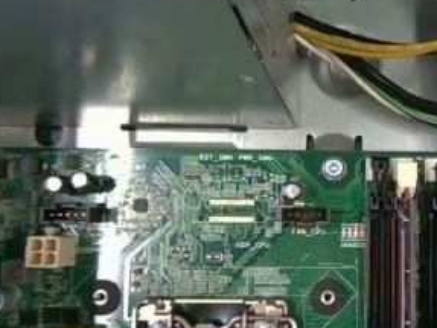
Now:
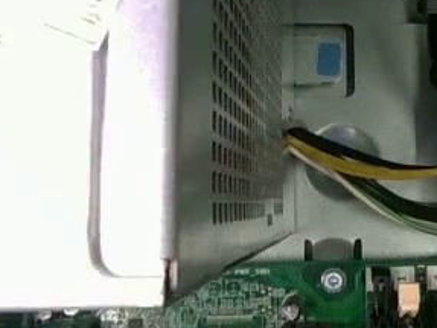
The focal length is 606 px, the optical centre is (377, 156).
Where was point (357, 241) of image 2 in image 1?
[357, 137]
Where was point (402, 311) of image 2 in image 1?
[400, 189]
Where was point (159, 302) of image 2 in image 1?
out of view
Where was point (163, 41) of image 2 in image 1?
out of view
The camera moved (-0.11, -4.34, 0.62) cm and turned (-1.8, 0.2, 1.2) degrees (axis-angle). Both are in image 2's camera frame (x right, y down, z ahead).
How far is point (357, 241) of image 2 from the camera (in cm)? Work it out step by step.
Same point in image 1: (357, 137)
Lens distortion: small
Corrected for the turn = (357, 137) rotated by (1.8, -0.2, -1.2) degrees = (354, 118)
Disparity in y = 118 - 241 = -123 px
Pixels from centre = 118 - 156 = -38 px
Depth = (focal length * move down - pixels from centre * move ahead) / disparity = (606 * (-4.34) - (-38) * 0.62) / (-123) = (-2630.04 - (-23.56)) / (-123) = -2606.48 / (-123) = 21.2 cm
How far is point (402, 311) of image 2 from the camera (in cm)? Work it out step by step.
Same point in image 1: (400, 189)
Lens distortion: small
Corrected for the turn = (400, 189) rotated by (1.8, -0.2, -1.2) degrees = (398, 169)
Disparity in y = 169 - 311 = -142 px
Pixels from centre = 169 - 156 = 13 px
Depth = (focal length * move down - pixels from centre * move ahead) / disparity = (606 * (-4.34) - 13 * 0.62) / (-142) = (-2630.04 - 8.06) / (-142) = -2638.1 / (-142) = 18.6 cm
